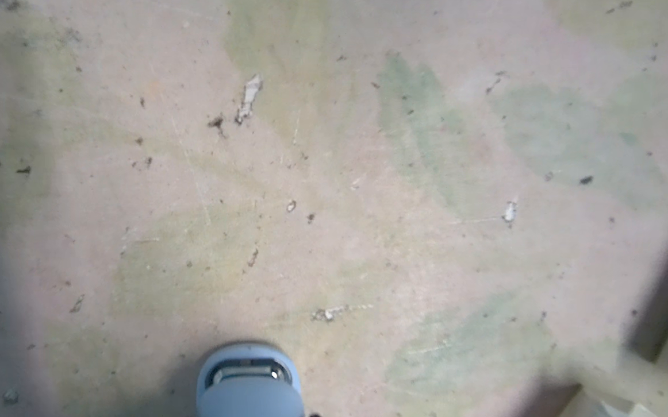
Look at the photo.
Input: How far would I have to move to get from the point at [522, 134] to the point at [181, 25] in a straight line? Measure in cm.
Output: Approximately 9.4 centimeters.
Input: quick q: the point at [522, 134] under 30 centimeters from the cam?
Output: Yes.
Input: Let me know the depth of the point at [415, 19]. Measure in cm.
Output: Approximately 10.5 centimeters.
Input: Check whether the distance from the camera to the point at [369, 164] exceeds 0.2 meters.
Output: No.
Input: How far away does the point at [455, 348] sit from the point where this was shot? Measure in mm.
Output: Approximately 125 millimeters.
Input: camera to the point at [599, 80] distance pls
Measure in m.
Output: Approximately 0.122 meters.
